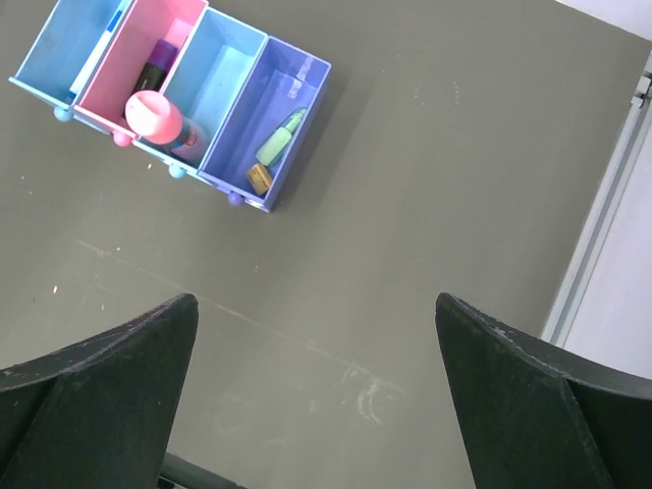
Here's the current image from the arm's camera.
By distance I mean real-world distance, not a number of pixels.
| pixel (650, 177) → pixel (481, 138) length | 215 mm. |
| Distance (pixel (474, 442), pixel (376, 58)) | 483 mm. |
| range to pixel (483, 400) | 106 mm. |
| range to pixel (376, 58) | 497 mm. |
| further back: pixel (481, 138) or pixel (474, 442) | Pixel (481, 138). |
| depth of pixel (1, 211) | 482 mm. |
